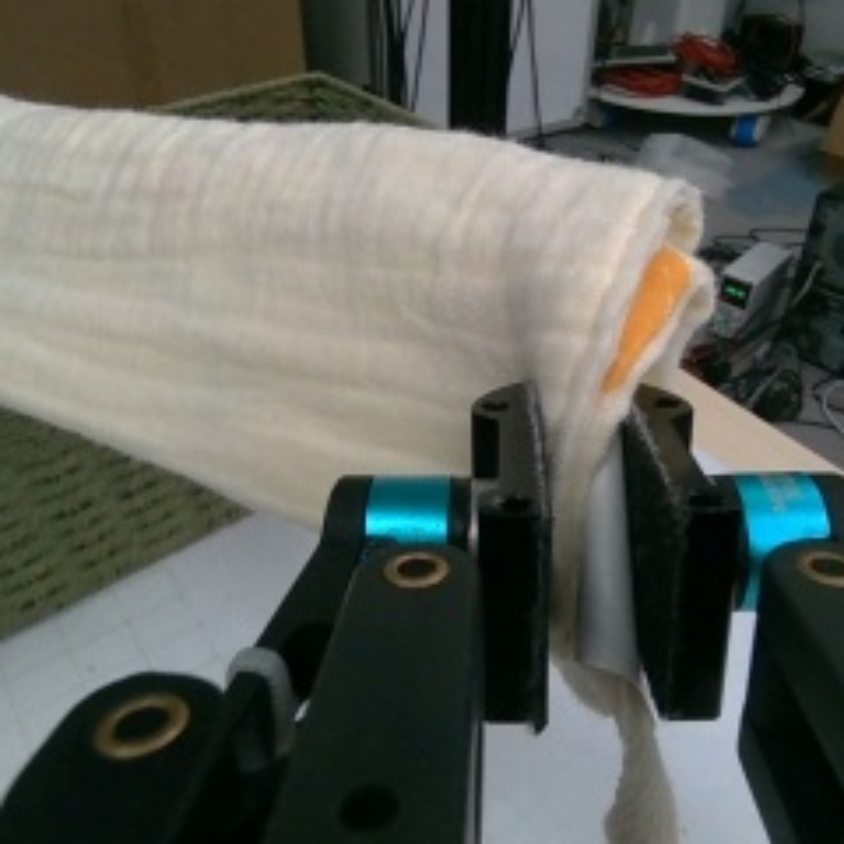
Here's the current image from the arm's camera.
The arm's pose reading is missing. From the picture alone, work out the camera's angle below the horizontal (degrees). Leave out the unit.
37

